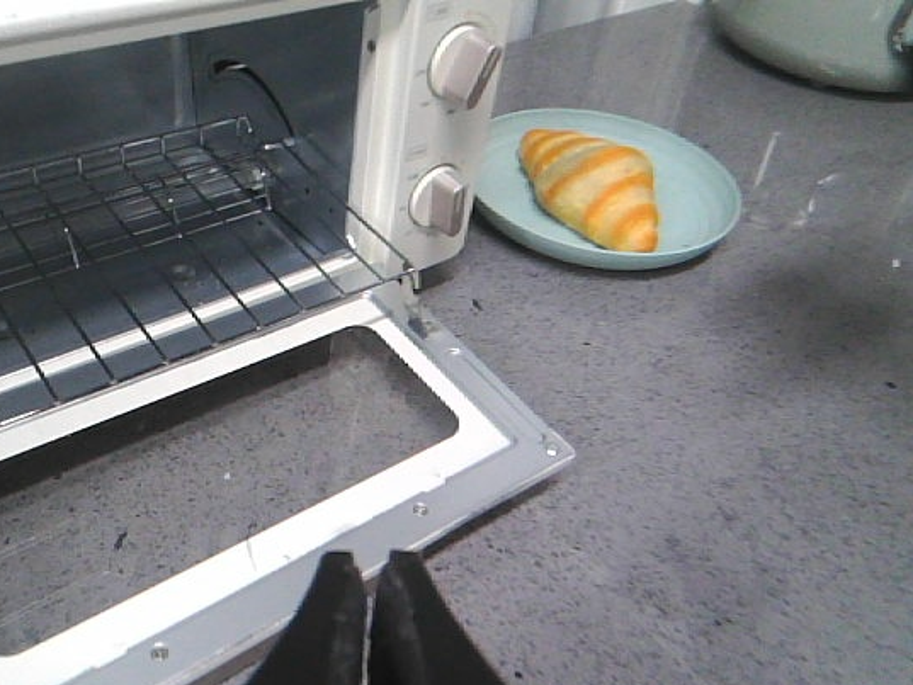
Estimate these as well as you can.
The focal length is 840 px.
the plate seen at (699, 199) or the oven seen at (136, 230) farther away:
The plate
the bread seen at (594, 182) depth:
56.5 cm
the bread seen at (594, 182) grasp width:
9.5 cm
